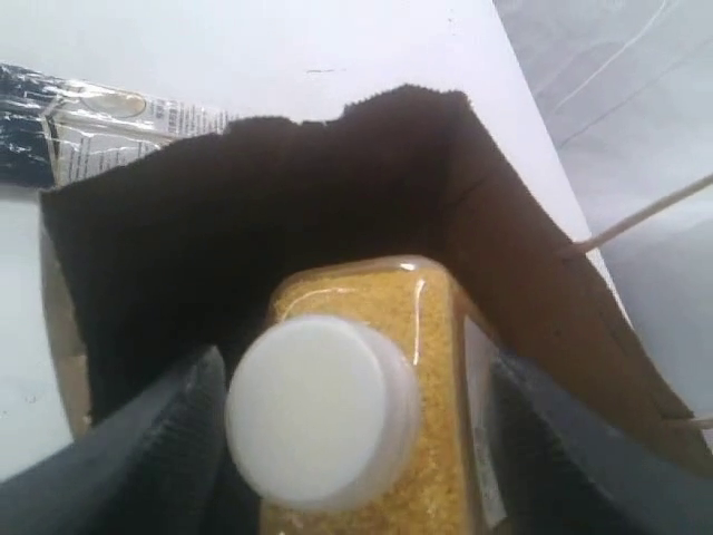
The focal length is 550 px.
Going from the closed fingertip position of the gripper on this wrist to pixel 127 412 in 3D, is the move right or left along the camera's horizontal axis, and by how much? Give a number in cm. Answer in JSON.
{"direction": "left", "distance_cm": 3.6}

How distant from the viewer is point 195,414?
99 millimetres

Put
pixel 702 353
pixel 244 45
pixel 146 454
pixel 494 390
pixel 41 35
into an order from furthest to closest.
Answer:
1. pixel 702 353
2. pixel 244 45
3. pixel 41 35
4. pixel 494 390
5. pixel 146 454

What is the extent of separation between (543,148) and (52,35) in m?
0.486

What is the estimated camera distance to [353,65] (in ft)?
1.806

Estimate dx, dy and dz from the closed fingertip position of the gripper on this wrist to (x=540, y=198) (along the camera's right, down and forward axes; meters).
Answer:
(0.198, -0.079, 0.466)

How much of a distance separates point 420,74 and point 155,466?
1.822 feet

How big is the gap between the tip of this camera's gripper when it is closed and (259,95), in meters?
0.413

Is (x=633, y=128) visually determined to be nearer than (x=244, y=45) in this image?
No

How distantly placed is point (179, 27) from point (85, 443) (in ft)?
1.554

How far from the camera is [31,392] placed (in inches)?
13.49

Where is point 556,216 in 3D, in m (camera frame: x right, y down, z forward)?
(0.213, -0.028, 0.584)

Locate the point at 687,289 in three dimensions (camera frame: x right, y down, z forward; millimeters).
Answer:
(350, 48, 584)

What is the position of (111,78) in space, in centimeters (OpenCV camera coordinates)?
(-19.3, -13.0, 43.8)

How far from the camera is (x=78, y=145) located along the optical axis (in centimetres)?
39.2

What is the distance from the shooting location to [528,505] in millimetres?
97

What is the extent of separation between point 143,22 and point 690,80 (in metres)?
0.524

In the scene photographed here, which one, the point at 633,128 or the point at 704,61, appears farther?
the point at 633,128

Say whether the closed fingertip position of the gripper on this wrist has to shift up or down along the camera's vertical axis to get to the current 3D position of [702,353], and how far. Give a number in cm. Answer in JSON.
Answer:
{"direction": "down", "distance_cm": 8.4}

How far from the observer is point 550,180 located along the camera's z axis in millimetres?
603

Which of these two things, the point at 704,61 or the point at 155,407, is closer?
the point at 155,407

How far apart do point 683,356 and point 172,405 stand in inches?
25.38

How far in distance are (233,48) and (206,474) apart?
1.499 feet

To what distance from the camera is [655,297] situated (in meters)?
0.617

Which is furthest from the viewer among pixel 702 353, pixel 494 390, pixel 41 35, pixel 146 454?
pixel 702 353

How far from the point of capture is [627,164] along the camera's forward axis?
62.9 centimetres

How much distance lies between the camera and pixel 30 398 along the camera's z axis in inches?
13.45
